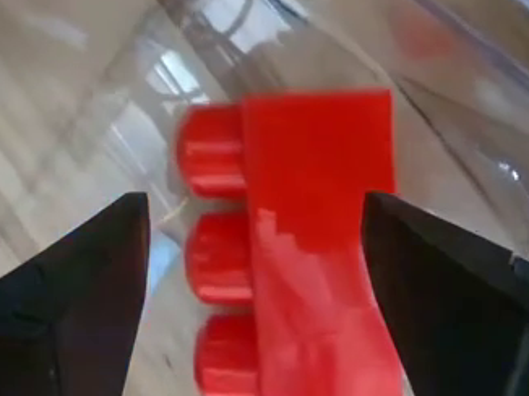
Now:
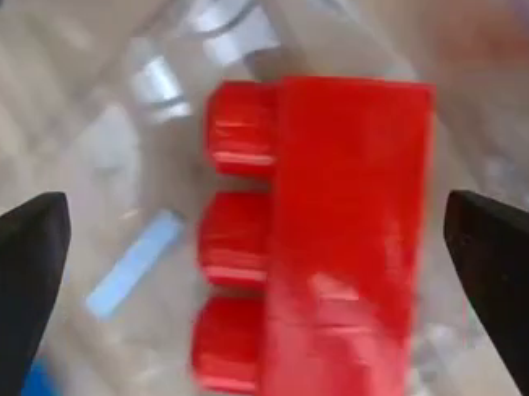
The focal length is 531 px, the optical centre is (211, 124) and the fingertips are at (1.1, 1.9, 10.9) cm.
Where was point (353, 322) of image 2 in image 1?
[335, 328]
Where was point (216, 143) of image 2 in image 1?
[191, 170]
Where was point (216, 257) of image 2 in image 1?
[206, 278]
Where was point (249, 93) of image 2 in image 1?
[215, 118]
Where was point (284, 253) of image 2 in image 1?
[265, 269]
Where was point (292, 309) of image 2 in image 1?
[279, 321]
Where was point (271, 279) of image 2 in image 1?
[257, 295]
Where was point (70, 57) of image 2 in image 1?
[51, 100]
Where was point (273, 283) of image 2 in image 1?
[259, 298]
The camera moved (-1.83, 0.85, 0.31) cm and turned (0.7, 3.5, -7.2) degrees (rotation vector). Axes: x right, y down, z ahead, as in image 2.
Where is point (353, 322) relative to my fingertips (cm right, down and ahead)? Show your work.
Same point in image 1: (335, 328)
Lens distortion: small
Without the rotation = (335, 328) rotated by (-0.7, -3.5, 7.2) degrees = (275, 345)
Parallax in x = 275 − 353 = -78 px
Pixels from centre = 275 − 211 = 64 px
Depth = (focal length × move right − pixels from centre × move ahead) ÷ parallax = (531 × (-1.83) − 64 × 0.31) ÷ (-78) = (-971.73 − 19.84) ÷ (-78) = -991.57 ÷ (-78) = 12.7 cm
Right of the camera = (x − centre x) × depth ÷ focal length = (353 − 211) × 12.7 ÷ 531 = 3.4 cm
Down from the camera = (y − centre y) × depth ÷ focal length = (322 − 124) × 12.7 ÷ 531 = 4.7 cm
Offset = (right, down, depth) − fingertips = (3.4, 4.7, 12.7) − (1.1, 1.9, 10.9) = (2.3, 2.8, 1.8) cm
Is that point where the fingertips would close? no
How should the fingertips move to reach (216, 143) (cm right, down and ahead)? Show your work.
Same point in image 1: (191, 170)
Lens distortion: small
Without the rotation = (191, 170) rotated by (-0.7, -3.5, 7.2) degrees = (152, 172)
Parallax in x = 152 − 216 = -64 px
Pixels from centre = 152 − 211 = -59 px
Depth = (focal length × move right − pixels from centre × move ahead) ÷ parallax = (531 × (-1.83) − (-59) × 0.31) ÷ (-64) = (-971.73 − (-18.29)) ÷ (-64) = -953.44 ÷ (-64) = 14.9 cm
Right of the camera = (x − centre x) × depth ÷ focal length = (216 − 211) × 14.9 ÷ 531 = 0.1 cm
Down from the camera = (y − centre y) × depth ÷ focal length = (143 − 124) × 14.9 ÷ 531 = 0.5 cm
Offset = (right, down, depth) − fingertips = (0.1, 0.5, 14.9) − (1.1, 1.9, 10.9) = (-1.0, -1.4, 4.0) cm
Is that point where the fingertips would close? no
